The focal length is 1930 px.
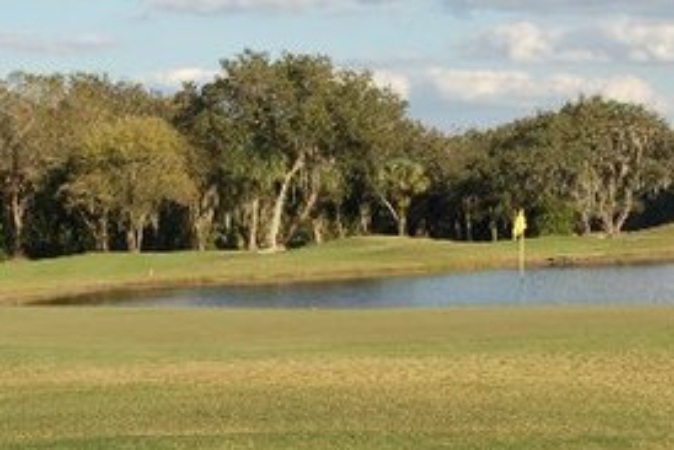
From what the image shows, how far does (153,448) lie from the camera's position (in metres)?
33.3

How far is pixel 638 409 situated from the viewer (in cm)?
3832

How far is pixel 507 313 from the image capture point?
58.8 m

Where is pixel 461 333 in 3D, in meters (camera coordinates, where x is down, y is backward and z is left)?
(2.97, -53.03, -3.41)

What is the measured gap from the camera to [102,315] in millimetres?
62560

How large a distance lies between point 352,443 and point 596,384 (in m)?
9.44

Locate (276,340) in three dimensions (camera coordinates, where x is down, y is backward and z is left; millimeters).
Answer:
(3120, -52036, 1626)

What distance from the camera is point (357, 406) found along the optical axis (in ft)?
126

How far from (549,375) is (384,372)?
3.69 metres

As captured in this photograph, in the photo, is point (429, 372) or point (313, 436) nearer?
point (313, 436)

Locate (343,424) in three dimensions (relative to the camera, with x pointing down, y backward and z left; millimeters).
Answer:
(3732, -36126, -115)

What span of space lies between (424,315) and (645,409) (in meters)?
21.1

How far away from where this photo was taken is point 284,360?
4610 cm

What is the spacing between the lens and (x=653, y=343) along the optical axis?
48.6m

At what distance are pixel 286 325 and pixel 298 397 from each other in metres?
17.3

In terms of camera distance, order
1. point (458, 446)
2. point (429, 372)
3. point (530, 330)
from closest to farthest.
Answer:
point (458, 446) → point (429, 372) → point (530, 330)

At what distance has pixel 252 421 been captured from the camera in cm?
3649

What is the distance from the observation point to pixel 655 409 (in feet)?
126

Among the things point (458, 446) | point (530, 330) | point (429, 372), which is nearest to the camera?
point (458, 446)

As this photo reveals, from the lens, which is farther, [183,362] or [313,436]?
[183,362]

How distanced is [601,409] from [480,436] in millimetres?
4145

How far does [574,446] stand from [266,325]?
23.4m

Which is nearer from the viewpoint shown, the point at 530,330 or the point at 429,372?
the point at 429,372
